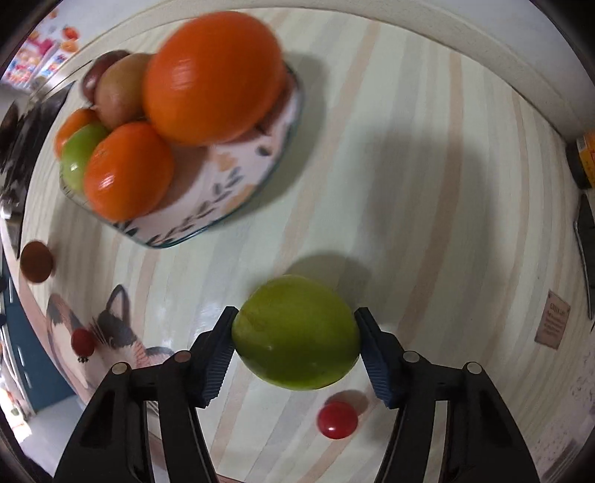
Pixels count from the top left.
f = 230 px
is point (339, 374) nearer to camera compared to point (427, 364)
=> no
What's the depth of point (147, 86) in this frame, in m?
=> Roughly 0.078 metres from the viewpoint.
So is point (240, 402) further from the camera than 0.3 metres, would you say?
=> no
